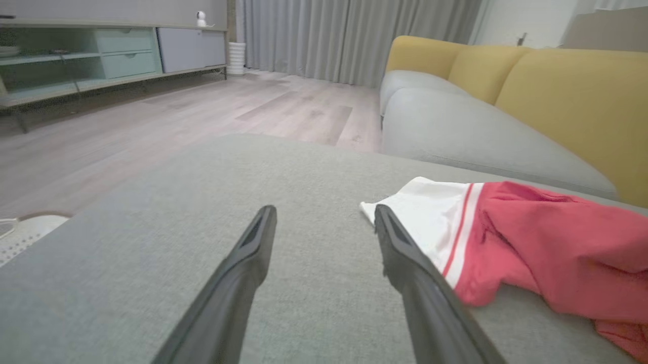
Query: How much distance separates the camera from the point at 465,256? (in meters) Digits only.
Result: 0.224
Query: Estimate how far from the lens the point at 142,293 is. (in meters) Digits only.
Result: 0.189
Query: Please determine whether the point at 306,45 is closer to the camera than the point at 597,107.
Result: No
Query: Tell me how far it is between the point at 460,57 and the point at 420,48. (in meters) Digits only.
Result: 0.408
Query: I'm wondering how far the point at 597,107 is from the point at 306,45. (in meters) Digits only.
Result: 3.413
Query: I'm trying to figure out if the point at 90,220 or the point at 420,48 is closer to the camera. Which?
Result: point at 90,220
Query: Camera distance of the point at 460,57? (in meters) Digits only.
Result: 2.229
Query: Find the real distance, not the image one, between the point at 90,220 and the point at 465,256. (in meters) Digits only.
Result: 0.381
